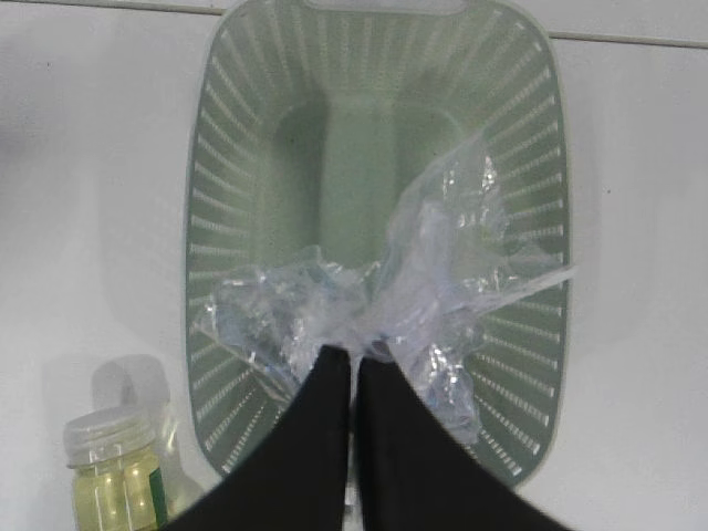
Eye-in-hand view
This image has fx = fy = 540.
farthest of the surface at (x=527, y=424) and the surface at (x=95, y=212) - The surface at (x=95, y=212)
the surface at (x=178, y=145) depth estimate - 31.0 cm
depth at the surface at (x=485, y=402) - 26.8 cm
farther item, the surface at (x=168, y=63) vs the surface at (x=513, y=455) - The surface at (x=168, y=63)
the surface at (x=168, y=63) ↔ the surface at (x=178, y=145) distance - 4.8 cm
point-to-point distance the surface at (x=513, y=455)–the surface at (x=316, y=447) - 17.6 cm
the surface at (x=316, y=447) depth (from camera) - 7.8 cm
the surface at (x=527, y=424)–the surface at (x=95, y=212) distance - 25.0 cm
